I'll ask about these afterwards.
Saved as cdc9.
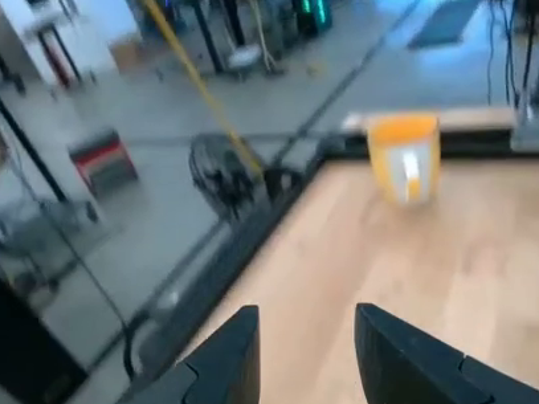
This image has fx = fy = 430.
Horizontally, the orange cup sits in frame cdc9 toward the right.
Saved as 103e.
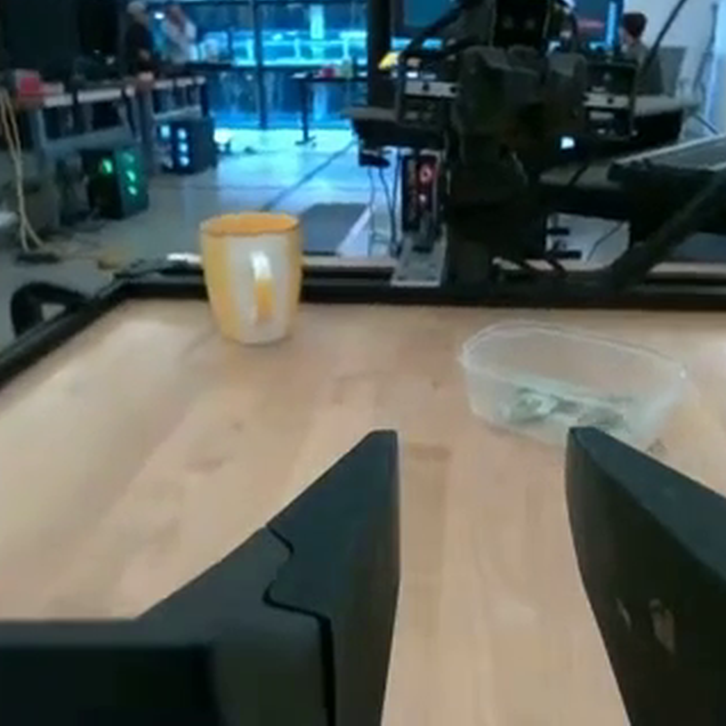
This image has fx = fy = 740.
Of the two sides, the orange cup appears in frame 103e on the left.
